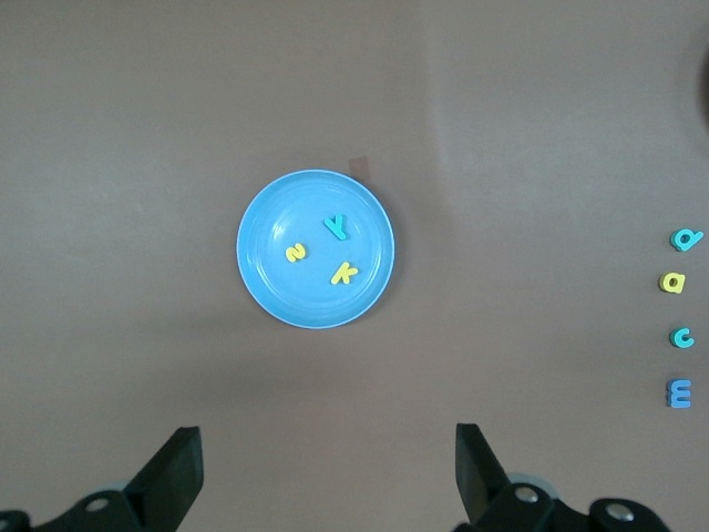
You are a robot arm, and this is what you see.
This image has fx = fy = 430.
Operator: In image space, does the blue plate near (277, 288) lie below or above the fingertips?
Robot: Above.
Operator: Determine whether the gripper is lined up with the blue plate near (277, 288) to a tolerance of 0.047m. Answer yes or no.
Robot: no
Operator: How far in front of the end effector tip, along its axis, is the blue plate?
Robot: 0.396m forward.
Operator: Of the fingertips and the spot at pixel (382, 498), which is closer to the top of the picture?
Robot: The fingertips.
